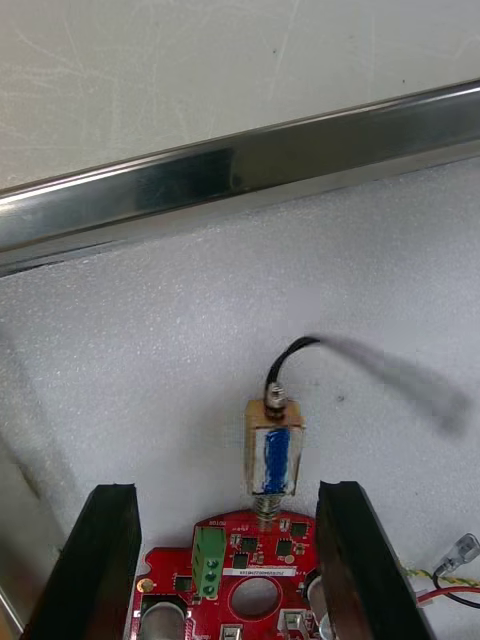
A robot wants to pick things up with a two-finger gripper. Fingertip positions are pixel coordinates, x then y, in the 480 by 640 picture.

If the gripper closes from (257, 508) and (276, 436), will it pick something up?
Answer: No

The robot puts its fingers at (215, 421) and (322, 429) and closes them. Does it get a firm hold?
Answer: Yes

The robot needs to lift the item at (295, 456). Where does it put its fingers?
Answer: [[210, 432], [324, 428]]

